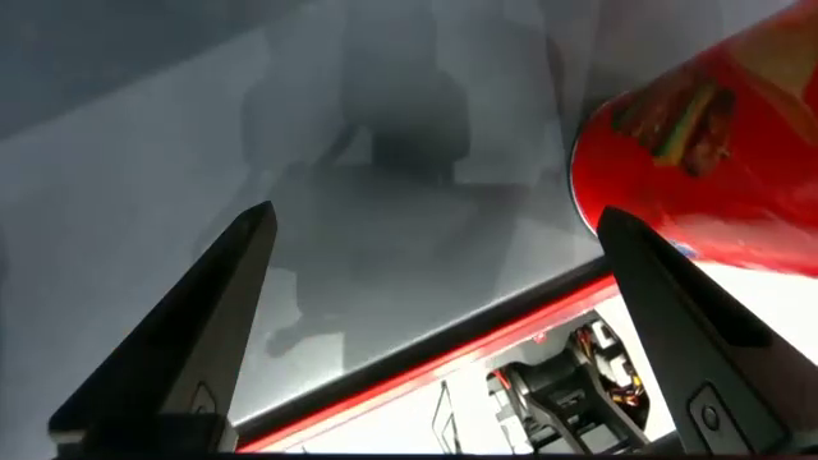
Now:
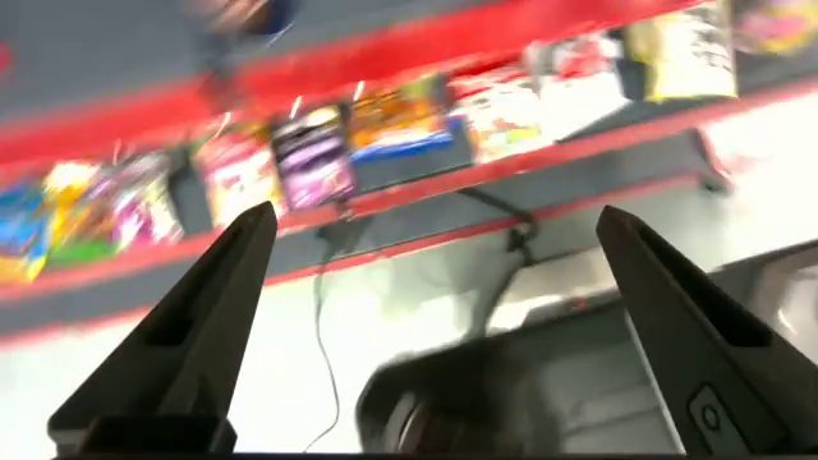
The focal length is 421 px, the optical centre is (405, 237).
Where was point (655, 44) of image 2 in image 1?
hidden
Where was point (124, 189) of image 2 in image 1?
out of view
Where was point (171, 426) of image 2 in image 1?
on the gripper
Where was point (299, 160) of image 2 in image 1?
hidden
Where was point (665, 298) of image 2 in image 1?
on the gripper
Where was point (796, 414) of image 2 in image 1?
on the gripper
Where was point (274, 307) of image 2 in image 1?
hidden
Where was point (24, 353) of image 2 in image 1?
out of view
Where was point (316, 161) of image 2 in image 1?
hidden
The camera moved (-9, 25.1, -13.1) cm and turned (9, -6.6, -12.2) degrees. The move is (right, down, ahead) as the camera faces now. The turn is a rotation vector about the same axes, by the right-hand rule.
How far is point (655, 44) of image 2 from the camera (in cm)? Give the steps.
Match in image 1: hidden, so can't triangulate
Depth ≈ 67.8 cm
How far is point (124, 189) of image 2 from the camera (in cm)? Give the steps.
Match in image 1: out of view, so can't triangulate
Depth ≈ 73.1 cm
